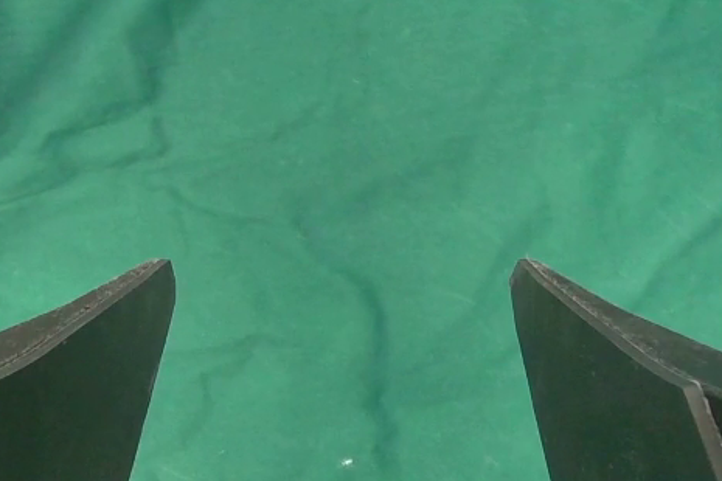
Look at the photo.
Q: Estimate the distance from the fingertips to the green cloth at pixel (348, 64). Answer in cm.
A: roughly 14.4 centimetres
